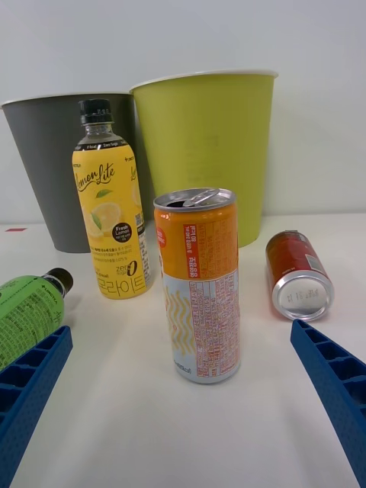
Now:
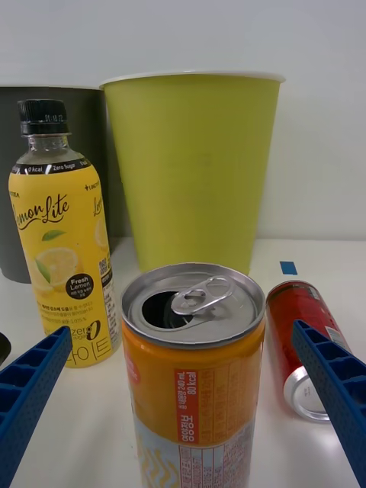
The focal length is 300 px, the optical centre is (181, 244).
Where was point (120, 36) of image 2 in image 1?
[144, 51]
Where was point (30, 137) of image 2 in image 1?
[86, 125]
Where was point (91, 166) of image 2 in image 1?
[128, 145]
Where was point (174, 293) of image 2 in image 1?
[185, 200]
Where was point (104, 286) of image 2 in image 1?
[139, 234]
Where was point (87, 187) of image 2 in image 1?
[126, 159]
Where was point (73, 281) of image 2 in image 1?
[117, 228]
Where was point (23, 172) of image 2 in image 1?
[82, 150]
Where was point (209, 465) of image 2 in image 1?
[207, 295]
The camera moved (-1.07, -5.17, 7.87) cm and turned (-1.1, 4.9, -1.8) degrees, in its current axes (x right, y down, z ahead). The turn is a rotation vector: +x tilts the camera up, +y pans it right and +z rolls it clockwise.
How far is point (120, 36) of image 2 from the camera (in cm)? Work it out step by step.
Same point in image 1: (144, 51)
Lens distortion: small
With the camera's turn undone = (144, 51) rotated by (1.1, -4.9, 1.8) degrees = (123, 39)
Parallax in x = 123 - 120 = 3 px, too small to triangulate
Depth: about 40.0 cm
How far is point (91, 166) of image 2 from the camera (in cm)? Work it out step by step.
Same point in image 1: (128, 145)
Lens distortion: small
With the camera's turn undone = (128, 145) rotated by (1.1, -4.9, 1.8) degrees = (104, 135)
Parallax in y = 135 - 166 = -31 px
Pixels from centre = 135 - 244 = -109 px
Depth = (focal length * move down - pixels from centre * move ahead) / parallax = (300 * (-5.17) - (-109) * 7.87) / (-31) = (-1551 - (-857.83)) / (-31) = -693.17 / (-31) = 22.4 cm
